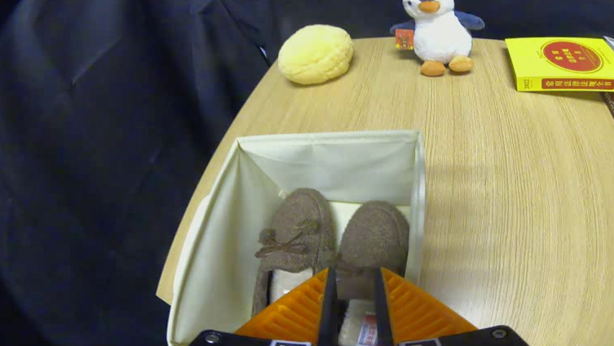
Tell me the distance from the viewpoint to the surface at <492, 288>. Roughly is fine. Approximately 23 cm
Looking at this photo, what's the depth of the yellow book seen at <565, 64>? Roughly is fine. Approximately 28 cm
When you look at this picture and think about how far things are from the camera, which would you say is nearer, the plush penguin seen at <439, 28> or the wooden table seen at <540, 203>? The wooden table
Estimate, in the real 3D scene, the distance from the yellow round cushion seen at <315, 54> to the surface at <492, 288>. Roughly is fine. Approximately 54 cm
